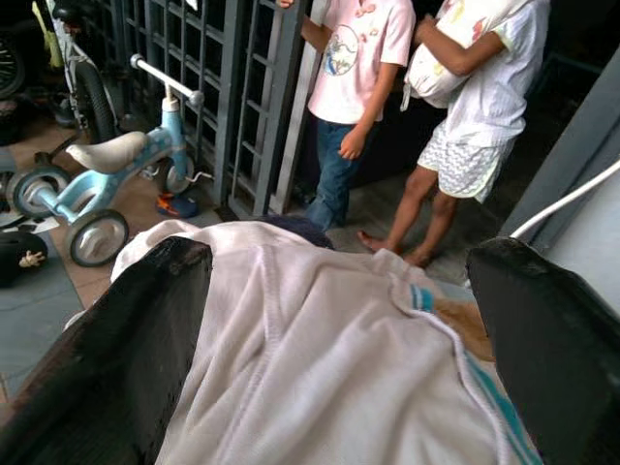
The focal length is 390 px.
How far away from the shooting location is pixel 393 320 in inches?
8.49

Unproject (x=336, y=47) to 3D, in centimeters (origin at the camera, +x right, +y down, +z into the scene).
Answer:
(6.9, -49.4, 109.1)

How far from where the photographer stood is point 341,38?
1077mm

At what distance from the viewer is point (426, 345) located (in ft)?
0.68

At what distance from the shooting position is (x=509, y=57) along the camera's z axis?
0.97 meters

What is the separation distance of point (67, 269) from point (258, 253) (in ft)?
3.82

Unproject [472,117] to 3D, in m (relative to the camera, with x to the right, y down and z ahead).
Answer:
(0.428, -0.293, 1.059)

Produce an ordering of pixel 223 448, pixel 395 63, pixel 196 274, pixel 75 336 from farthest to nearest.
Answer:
pixel 395 63 → pixel 223 448 → pixel 196 274 → pixel 75 336

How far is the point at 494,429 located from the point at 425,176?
3.639 ft

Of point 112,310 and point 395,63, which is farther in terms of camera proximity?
point 395,63

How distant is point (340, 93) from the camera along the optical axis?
1120 millimetres

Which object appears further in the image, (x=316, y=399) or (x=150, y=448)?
(x=316, y=399)

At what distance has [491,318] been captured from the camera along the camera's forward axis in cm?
9.7

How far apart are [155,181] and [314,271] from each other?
145.4 cm

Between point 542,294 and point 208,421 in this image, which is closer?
point 542,294

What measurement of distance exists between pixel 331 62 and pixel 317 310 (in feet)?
3.41

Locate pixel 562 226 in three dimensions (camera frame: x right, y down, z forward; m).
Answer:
(0.431, -0.002, 0.682)

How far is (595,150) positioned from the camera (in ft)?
1.95

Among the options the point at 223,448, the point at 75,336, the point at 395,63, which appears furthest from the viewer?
the point at 395,63

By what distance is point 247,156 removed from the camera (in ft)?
4.53

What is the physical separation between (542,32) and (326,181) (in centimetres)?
66.6

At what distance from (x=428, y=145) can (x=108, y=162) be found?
0.95 metres

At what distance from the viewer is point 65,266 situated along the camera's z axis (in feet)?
3.83
